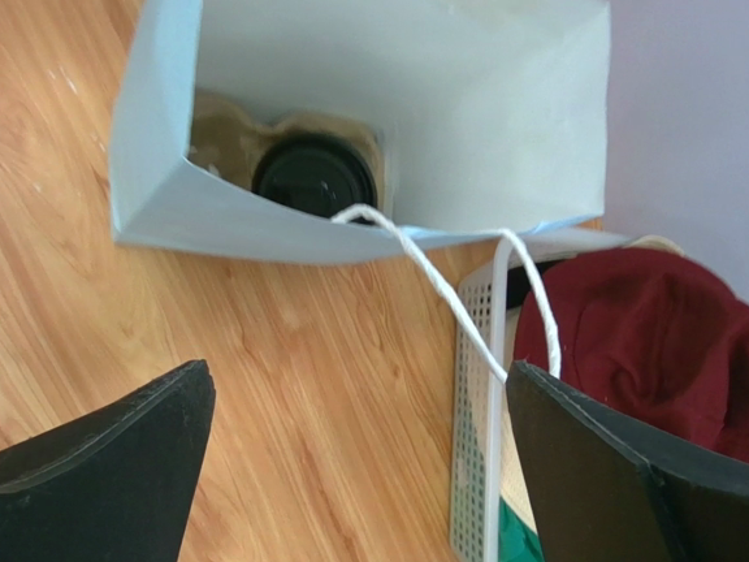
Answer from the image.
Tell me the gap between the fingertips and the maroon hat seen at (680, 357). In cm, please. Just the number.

35.4

